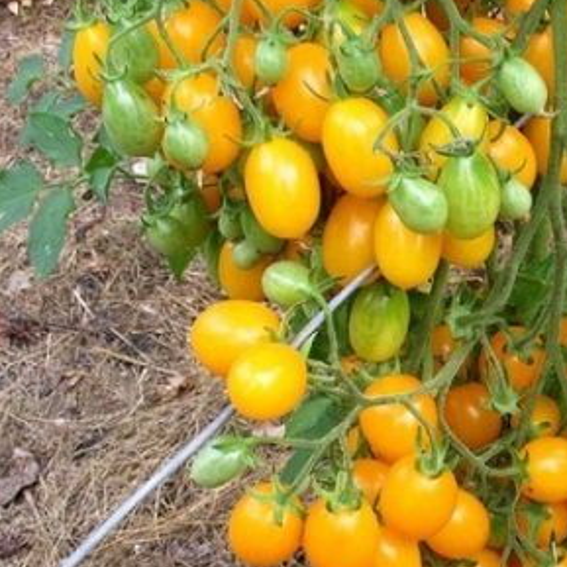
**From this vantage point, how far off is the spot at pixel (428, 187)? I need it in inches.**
About 25.1 inches from the camera.

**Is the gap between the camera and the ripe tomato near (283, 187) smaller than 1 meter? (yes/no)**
Yes

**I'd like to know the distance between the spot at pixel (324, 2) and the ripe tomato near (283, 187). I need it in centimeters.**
approx 7.0 centimeters

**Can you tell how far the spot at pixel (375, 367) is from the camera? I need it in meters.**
0.741 meters from the camera.

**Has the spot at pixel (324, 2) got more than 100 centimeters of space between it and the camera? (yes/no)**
No

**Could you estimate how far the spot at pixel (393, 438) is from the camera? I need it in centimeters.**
That's 72.9 centimeters.

